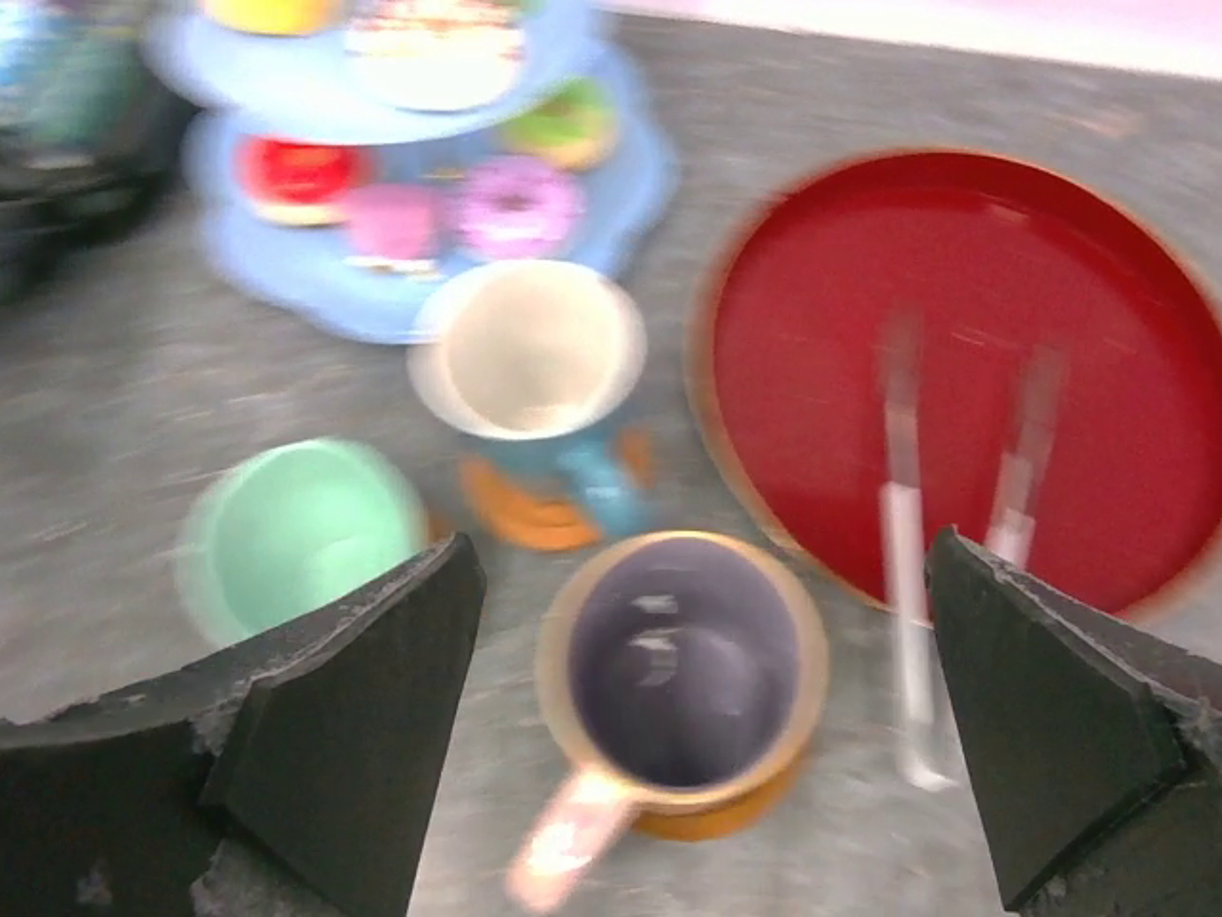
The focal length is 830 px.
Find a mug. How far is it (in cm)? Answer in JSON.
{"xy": [684, 640], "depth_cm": 31.3}
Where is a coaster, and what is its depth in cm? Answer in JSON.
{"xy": [539, 524], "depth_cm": 40.0}
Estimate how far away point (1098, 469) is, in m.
0.441
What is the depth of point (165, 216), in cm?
47.2
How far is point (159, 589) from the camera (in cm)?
38.3
